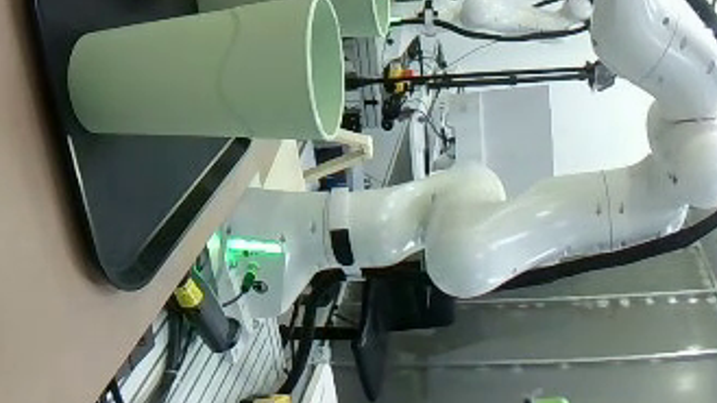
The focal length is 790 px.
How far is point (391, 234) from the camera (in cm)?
101.1
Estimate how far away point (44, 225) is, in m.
0.447
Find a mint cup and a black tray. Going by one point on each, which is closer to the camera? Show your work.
Mint cup: pixel (256, 68), depth ≈ 41.6 cm
Black tray: pixel (140, 188), depth ≈ 59.6 cm
Compare the depths: 41.6 < 59.6
Closer to the camera: mint cup
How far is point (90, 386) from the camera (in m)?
0.481
